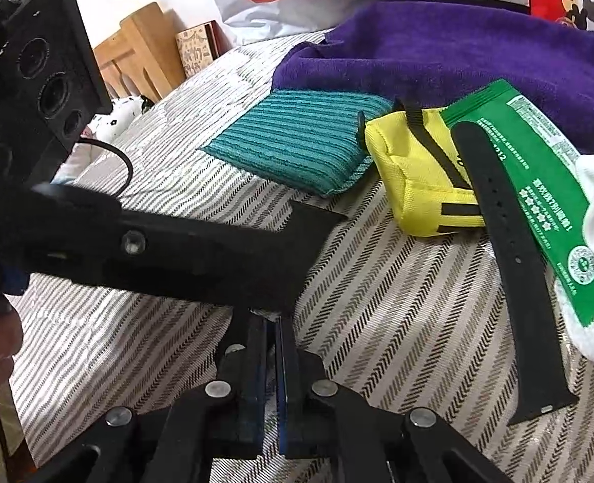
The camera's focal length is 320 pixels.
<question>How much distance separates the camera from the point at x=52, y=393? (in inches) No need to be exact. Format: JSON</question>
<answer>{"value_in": 5}</answer>
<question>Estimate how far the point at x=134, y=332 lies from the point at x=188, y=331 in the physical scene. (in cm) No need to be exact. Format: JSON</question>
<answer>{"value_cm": 4}</answer>
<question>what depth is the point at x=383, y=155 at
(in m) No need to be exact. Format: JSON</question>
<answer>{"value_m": 0.12}</answer>
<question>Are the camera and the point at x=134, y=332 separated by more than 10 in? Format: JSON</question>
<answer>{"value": false}</answer>
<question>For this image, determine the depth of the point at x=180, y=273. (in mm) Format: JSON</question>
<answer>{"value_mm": 64}</answer>
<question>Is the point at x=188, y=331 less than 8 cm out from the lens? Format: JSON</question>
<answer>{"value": false}</answer>
